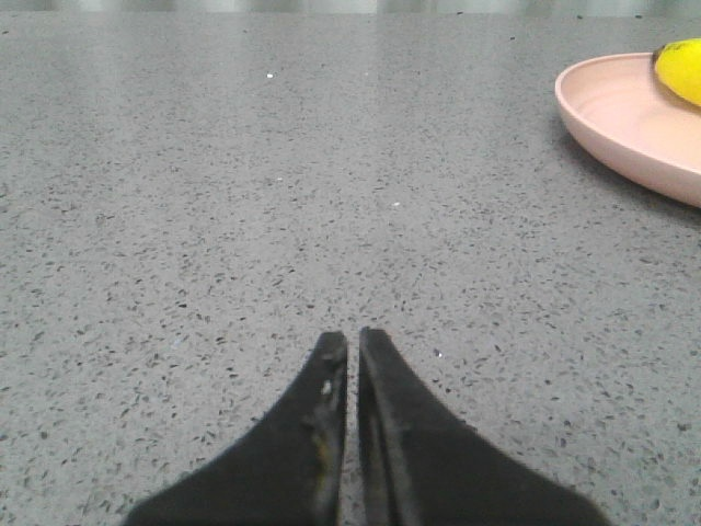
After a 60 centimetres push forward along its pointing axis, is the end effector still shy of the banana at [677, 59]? No.
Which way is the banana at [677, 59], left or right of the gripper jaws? right
